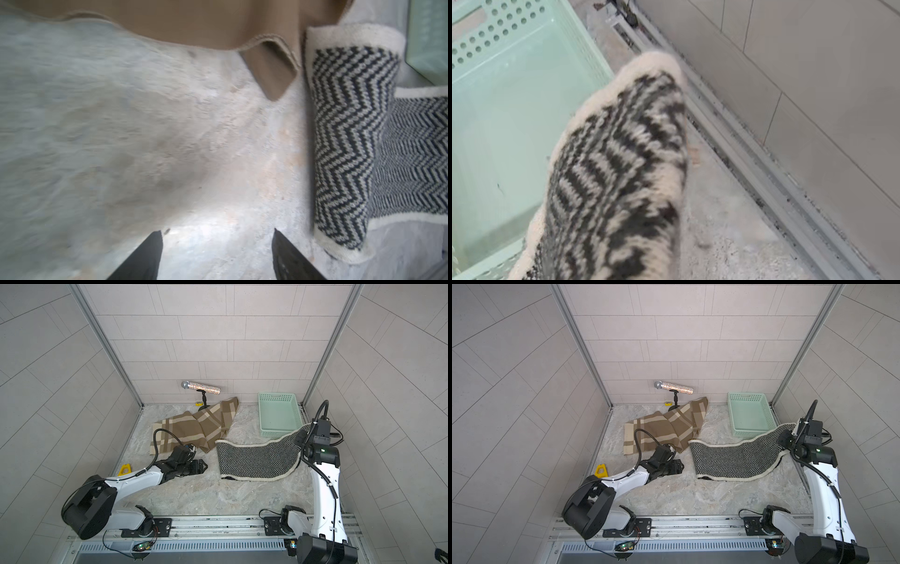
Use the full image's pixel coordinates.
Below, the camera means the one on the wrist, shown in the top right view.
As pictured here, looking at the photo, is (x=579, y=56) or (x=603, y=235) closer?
(x=603, y=235)

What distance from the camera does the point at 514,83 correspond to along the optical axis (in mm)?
488

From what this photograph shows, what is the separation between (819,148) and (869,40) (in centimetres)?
11.6

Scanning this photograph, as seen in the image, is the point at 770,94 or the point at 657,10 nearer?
the point at 770,94

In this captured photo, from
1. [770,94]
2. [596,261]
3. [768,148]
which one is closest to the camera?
[596,261]

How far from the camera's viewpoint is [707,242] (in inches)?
14.91

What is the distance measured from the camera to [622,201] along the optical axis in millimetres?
89

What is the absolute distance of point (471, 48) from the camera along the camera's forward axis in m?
0.48

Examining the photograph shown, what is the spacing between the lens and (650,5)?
55.0 centimetres

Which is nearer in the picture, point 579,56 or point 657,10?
point 579,56

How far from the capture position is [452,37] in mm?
463

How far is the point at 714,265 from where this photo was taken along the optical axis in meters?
0.37

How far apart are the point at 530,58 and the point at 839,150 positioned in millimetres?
399

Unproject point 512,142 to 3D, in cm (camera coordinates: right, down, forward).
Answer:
(-21.5, 0.2, 44.3)

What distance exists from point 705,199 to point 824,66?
155 millimetres

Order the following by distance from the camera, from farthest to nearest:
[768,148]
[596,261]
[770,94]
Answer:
[768,148]
[770,94]
[596,261]

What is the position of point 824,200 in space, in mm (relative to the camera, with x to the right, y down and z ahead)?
(151, 64, 417)

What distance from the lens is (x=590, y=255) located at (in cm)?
8.4

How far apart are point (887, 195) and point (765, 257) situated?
4.34 inches

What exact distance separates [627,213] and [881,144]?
0.960 feet

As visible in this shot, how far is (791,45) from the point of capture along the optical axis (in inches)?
14.16

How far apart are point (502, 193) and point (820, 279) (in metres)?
0.36

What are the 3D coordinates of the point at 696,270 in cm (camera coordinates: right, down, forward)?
(2.0, 12.5, 36.3)
